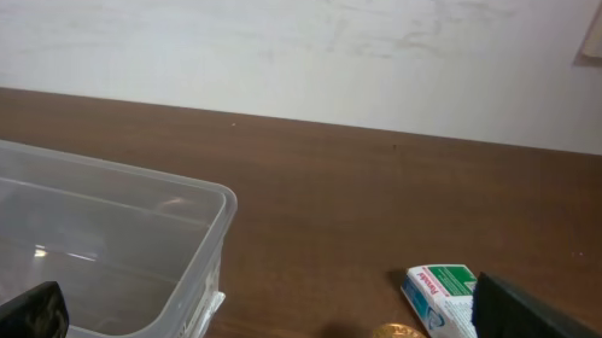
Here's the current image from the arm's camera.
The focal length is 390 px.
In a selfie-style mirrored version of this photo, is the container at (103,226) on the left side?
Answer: no
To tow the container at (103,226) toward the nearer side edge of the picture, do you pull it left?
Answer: yes
